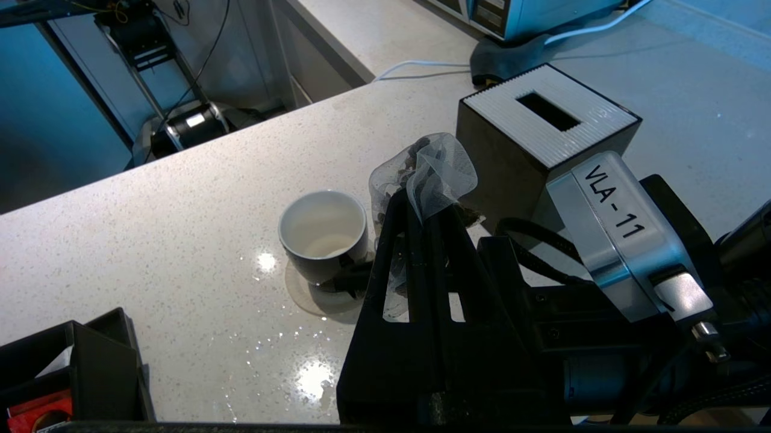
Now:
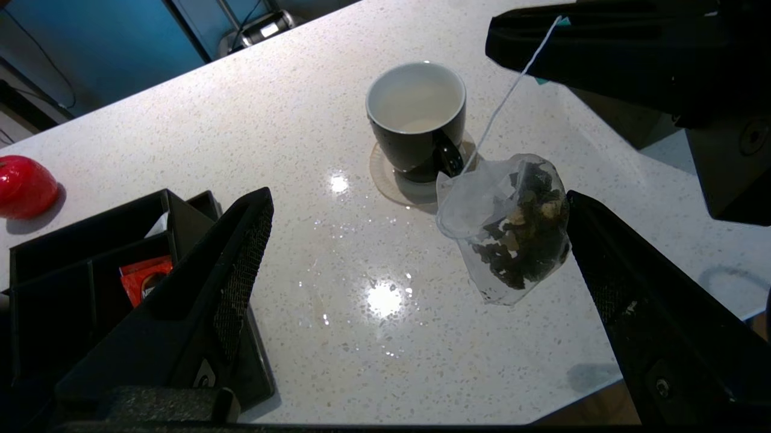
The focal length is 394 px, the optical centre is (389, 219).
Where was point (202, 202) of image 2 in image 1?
[112, 320]
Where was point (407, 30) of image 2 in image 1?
[322, 145]
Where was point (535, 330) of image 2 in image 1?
out of view
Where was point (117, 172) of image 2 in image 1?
[13, 287]
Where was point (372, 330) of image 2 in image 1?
out of view
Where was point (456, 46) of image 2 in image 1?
[365, 162]
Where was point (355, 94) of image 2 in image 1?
[273, 205]
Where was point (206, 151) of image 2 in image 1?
[120, 263]
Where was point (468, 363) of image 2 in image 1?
out of view
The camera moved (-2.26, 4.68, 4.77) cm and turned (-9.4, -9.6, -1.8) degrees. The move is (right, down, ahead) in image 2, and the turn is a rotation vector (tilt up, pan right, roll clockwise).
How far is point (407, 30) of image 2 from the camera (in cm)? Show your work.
Same point in image 1: (322, 145)
Lens distortion: small
Corrected for the turn = (322, 145) rotated by (9.4, 9.6, 1.8) degrees = (391, 76)
Parallax in y = 76 − 30 = 46 px
Pixels from centre = 76 − 219 = -143 px
Depth = (focal length × move down − pixels from centre × move ahead) ÷ parallax = (394 × 4.68 − (-143) × 4.77) ÷ 46 = (1843.92 − (-682.11)) ÷ 46 = 2526.03 ÷ 46 = 54.9 cm
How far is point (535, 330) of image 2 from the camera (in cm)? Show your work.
Same point in image 1: out of view, so can't triangulate
Depth by eye ≈ 33.1 cm
